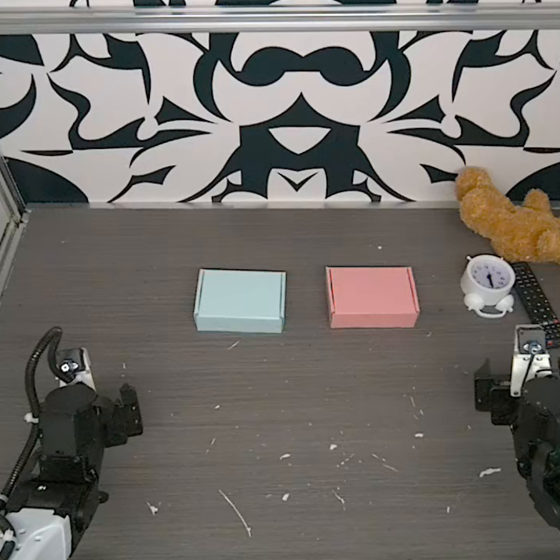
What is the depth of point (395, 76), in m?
1.068
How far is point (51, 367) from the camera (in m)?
0.728
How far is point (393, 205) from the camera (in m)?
1.286
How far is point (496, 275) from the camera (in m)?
1.096
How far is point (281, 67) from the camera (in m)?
1.047
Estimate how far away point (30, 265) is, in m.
1.191
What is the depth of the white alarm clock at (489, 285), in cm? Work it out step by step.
True size ~ 12.6 cm
Opposite edges: (489, 252), (489, 318)
Size in pixels = 318 - 252 = 66 px
Focal length ~ 590 px
Distance = focal length * true size / size in pixels = 590 * 12.6 / 66 = 112.6 cm
